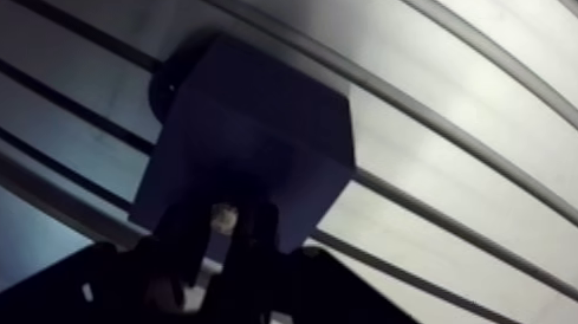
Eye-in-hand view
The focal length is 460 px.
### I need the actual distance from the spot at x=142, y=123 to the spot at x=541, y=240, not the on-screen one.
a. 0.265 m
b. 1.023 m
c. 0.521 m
a. 0.265 m

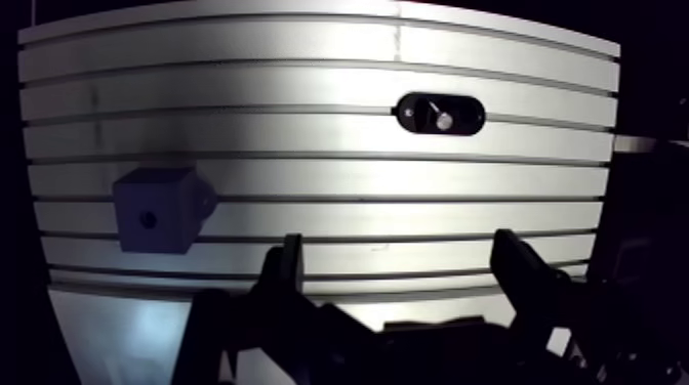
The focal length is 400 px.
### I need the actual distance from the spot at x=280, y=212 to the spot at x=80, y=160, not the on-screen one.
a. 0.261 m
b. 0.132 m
a. 0.261 m

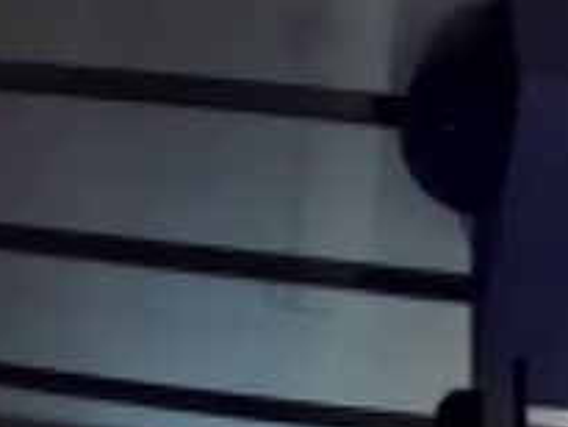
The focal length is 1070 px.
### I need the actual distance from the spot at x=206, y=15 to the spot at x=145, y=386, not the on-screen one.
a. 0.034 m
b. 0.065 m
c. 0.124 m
c. 0.124 m

